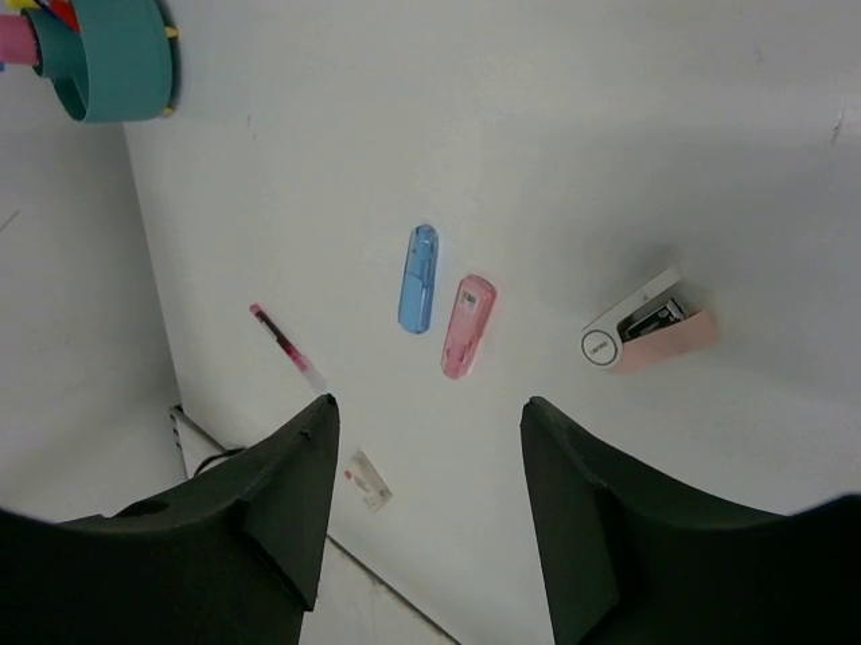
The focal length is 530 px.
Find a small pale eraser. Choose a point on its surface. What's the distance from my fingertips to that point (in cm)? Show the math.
Where the fingertips would meet: at (430, 405), depth ≈ 14.9 cm
Small pale eraser: at (359, 473), depth ≈ 53.0 cm
Forward = object depth - fingertip depth = 53.0 - 14.9 = 38.1 cm
Right of the fingertips ≈ -7.8 cm
Down from the fingertips ≈ 12.4 cm
Straight-line distance = √(forward² + right² + down²) = √(38.1² + (-7.8)² + 12.4²) = 40.8 cm
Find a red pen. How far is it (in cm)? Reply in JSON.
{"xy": [291, 350], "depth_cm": 57.6}
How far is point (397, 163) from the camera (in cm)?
38.9
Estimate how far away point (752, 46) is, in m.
0.225
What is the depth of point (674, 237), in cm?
27.0
